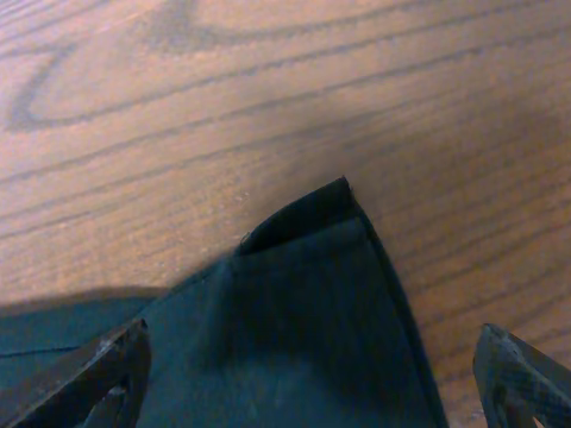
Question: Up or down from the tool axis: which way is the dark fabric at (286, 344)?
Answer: down

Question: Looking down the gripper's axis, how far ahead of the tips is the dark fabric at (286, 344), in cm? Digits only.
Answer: 3.0

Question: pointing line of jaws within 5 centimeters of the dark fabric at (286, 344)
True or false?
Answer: true

